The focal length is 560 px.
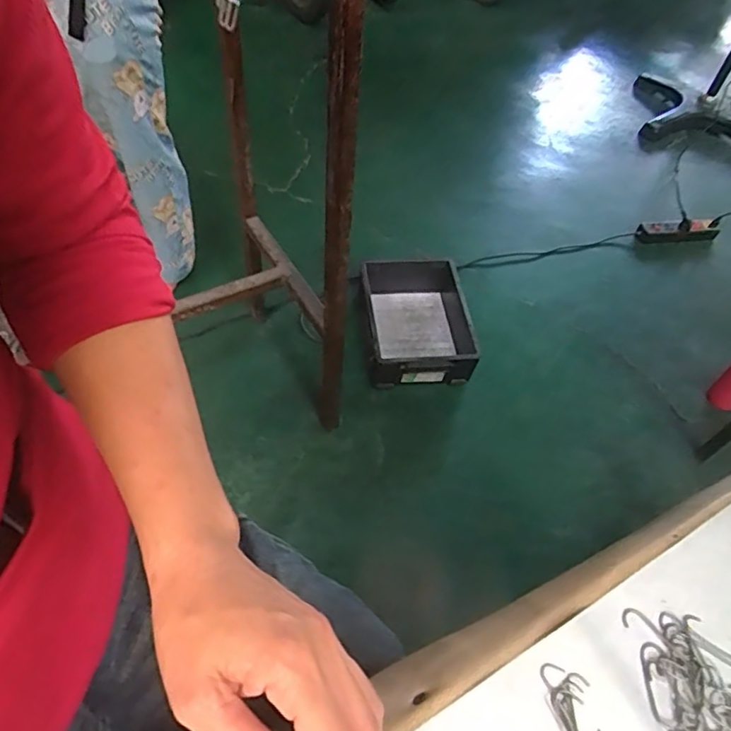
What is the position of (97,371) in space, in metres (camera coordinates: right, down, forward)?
(-0.133, 0.003, 0.278)

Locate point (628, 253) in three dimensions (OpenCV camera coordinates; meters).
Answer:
(0.942, -0.402, 2.008)

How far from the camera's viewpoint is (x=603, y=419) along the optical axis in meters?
1.484

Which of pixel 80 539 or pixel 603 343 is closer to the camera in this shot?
pixel 80 539

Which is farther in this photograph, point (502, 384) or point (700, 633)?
point (502, 384)

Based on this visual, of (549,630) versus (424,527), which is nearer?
(549,630)

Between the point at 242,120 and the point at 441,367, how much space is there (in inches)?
26.90

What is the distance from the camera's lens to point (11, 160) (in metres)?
0.231

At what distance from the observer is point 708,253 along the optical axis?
82.09 inches

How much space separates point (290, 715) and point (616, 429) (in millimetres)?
1414

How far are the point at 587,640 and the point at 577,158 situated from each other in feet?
7.994

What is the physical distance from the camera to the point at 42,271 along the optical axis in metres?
0.281

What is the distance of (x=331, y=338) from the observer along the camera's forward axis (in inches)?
40.39

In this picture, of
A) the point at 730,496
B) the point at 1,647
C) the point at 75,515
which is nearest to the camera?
the point at 1,647

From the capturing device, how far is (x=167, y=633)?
24.2 cm

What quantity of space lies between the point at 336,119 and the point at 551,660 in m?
0.602

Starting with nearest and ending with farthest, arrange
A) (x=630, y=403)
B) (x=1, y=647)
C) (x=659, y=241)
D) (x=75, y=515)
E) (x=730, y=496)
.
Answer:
(x=1, y=647)
(x=75, y=515)
(x=730, y=496)
(x=630, y=403)
(x=659, y=241)

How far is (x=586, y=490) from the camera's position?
129.6 centimetres

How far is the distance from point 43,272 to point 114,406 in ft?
0.252

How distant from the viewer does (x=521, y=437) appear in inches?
55.67

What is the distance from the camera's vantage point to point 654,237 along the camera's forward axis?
81.42 inches

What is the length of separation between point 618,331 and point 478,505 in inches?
32.37

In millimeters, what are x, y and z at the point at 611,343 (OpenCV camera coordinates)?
(746, -67, 1694)
